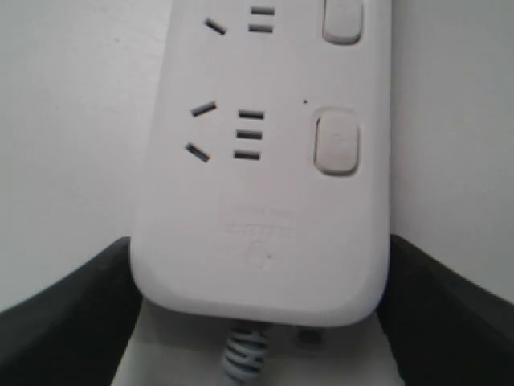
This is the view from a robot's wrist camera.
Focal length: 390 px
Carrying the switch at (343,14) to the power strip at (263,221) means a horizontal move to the left in the frame.
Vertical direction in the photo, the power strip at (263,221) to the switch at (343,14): up.
